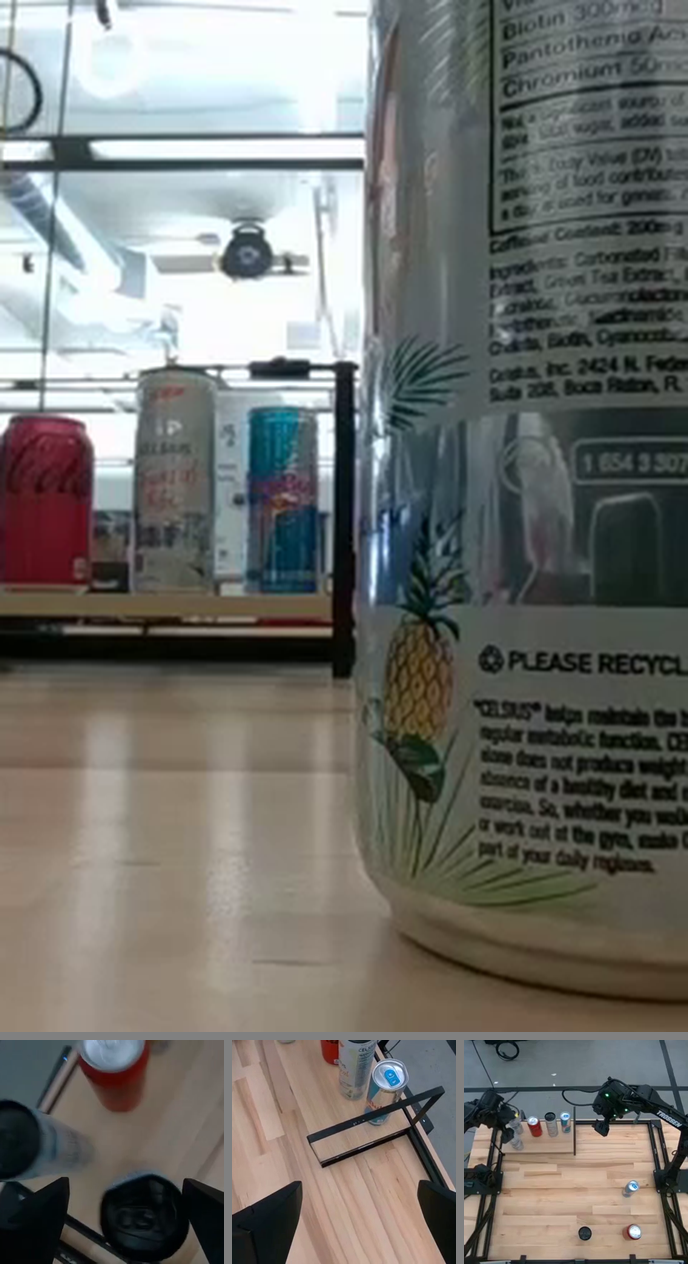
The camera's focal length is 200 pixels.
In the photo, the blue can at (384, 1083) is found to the right of the gripper.
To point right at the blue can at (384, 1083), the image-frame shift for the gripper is up.
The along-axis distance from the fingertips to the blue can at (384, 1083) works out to 20.3 cm.
